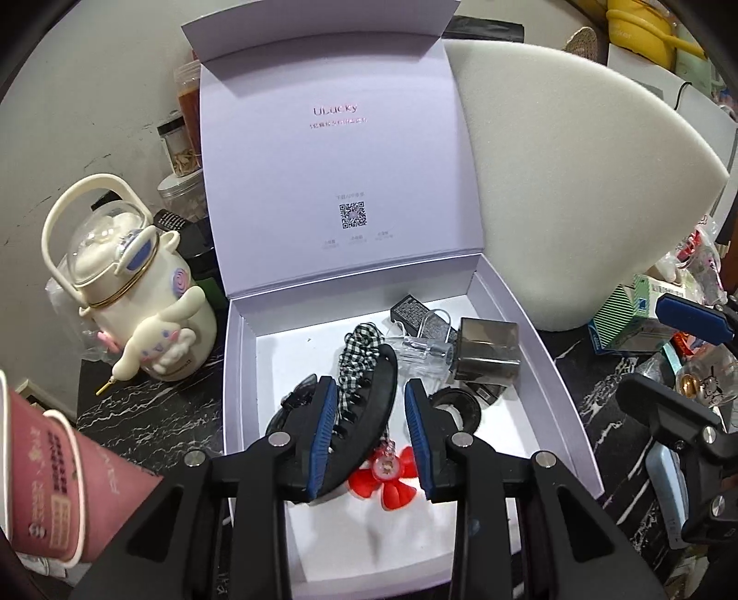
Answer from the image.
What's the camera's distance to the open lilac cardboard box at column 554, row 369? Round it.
roughly 16 cm

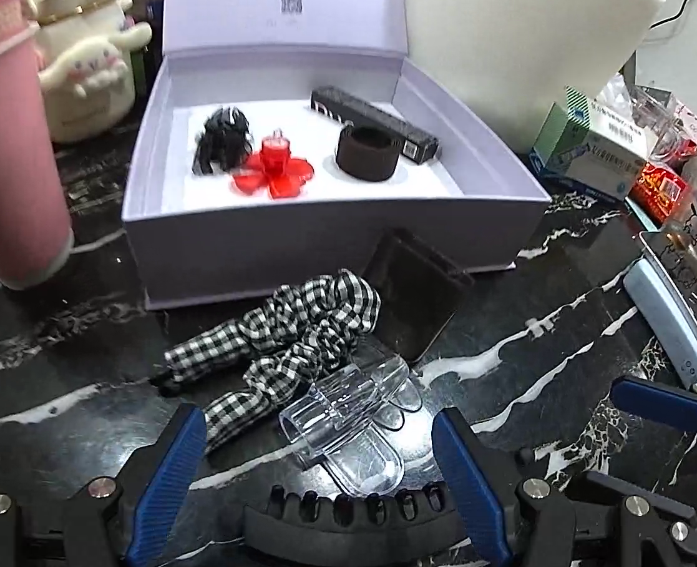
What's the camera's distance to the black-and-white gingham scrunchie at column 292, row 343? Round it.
roughly 15 cm

